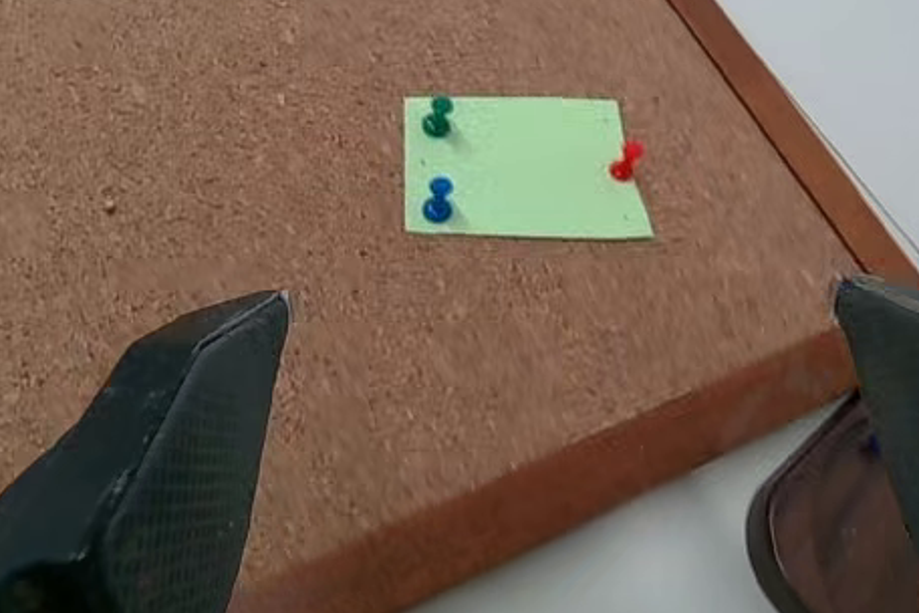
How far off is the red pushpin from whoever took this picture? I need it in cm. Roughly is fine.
25 cm
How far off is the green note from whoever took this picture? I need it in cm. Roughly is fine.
24 cm
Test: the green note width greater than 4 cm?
yes
